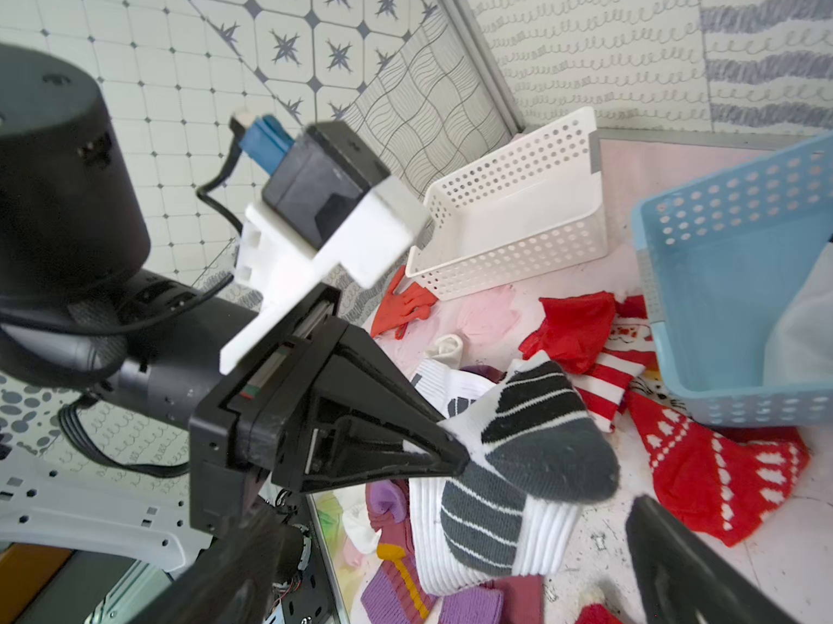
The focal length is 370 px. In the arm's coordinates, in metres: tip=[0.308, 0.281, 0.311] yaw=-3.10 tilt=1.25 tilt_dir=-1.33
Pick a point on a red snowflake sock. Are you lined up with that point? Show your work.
Red snowflake sock: at (724, 482)
Where the gripper would land if lowered straight down: (650, 619)
Error right in the picture: about 0.082 m
Error up in the picture: about 0.073 m
Picture right, in the arm's axes = (cos(yaw), sin(yaw)) = (cos(-3.10), sin(-3.10)) = (-0.999, -0.042)
Picture up, in the arm's axes = (-sin(yaw), cos(yaw)) = (0.042, -0.999)
Move = error right * picture right + error up * picture up = 0.082 * (-0.999, -0.042) + 0.073 * (0.042, -0.999) = (-0.079, -0.076) m
Target = tip + move = (0.308, 0.281) + (-0.079, -0.076) = (0.229, 0.205) m
Distance to move = sqrt((-0.079)^2 + (-0.076)^2) = 0.110 m
Lined up (within 0.02 m)? 0.110 >= 0.02, so no
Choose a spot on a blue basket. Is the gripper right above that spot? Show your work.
Blue basket: at (731, 236)
Where the gripper would land if lowered straight down: (650, 619)
Error right in the picture: about 0.183 m
Error up in the picture: about 0.289 m
Picture right, in the arm's axes = (cos(yaw), sin(yaw)) = (cos(-3.10), sin(-3.10)) = (-0.999, -0.042)
Picture up, in the arm's axes = (-sin(yaw), cos(yaw)) = (0.042, -0.999)
Move = error right * picture right + error up * picture up = 0.183 * (-0.999, -0.042) + 0.289 * (0.042, -0.999) = (-0.171, -0.296) m
Target = tip + move = (0.308, 0.281) + (-0.171, -0.296) = (0.137, -0.015) m
Distance to move = sqrt((-0.171)^2 + (-0.296)^2) = 0.342 m
Lined up (within 0.02 m)? 0.342 >= 0.02, so no
